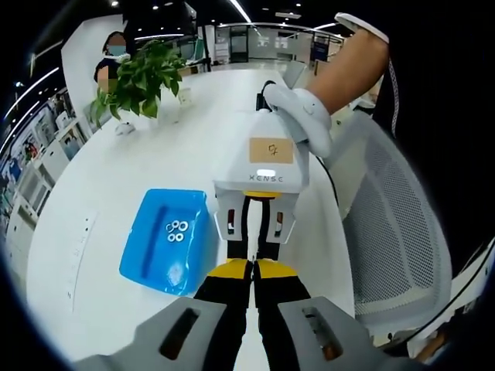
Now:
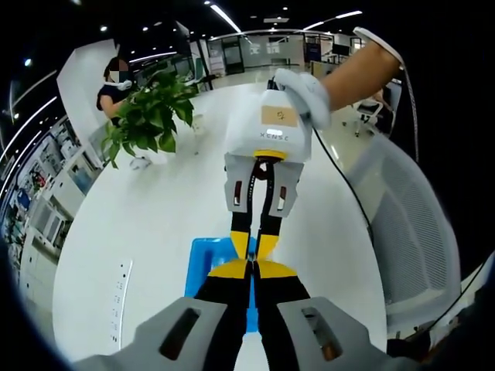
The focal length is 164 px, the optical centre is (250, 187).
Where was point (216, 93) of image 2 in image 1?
[213, 74]
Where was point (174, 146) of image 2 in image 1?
[156, 111]
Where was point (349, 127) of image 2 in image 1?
[343, 127]
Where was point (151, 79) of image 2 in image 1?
[147, 51]
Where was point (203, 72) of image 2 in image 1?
[204, 53]
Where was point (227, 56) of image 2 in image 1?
[233, 45]
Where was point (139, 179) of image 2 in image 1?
[121, 144]
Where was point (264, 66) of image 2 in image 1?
[269, 59]
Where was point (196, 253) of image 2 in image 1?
[148, 204]
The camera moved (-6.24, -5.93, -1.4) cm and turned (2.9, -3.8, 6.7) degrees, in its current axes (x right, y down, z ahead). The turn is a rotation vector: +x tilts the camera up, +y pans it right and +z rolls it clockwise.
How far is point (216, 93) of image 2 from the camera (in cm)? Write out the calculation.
In image 1: (213, 74)
Lens distortion: too large to triangulate
Estimated depth ≈ 128.5 cm
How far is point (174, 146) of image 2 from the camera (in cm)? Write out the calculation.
In image 1: (156, 111)
Lens distortion: too large to triangulate
Estimated depth ≈ 48.5 cm
